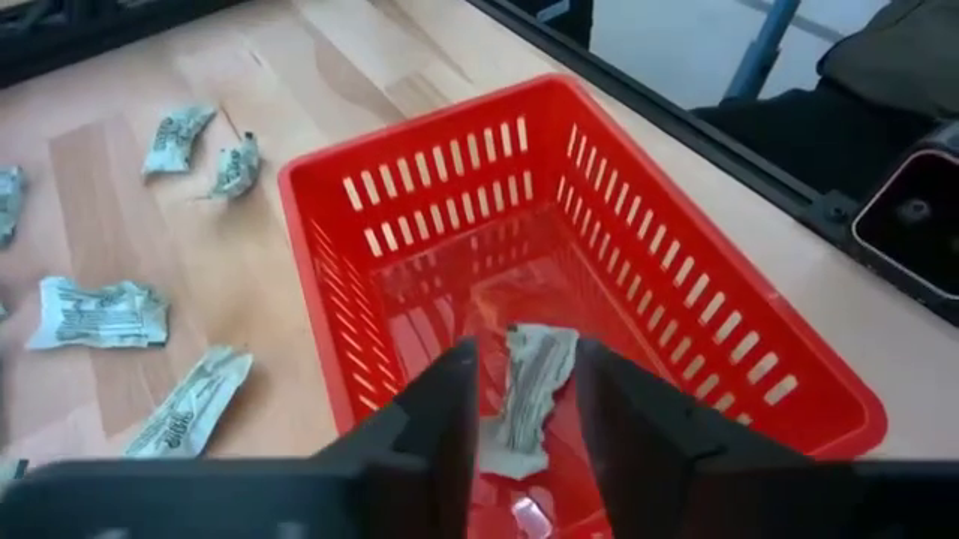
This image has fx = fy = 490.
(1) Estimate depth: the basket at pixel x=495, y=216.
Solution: That's 21.2 cm.
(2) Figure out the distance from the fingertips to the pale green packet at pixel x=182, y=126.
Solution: Estimated at 26.9 cm.
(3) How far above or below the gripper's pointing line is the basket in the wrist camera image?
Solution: Shift 0.6 cm up to line up.
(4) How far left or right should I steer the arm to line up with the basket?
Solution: 0.6 cm left.
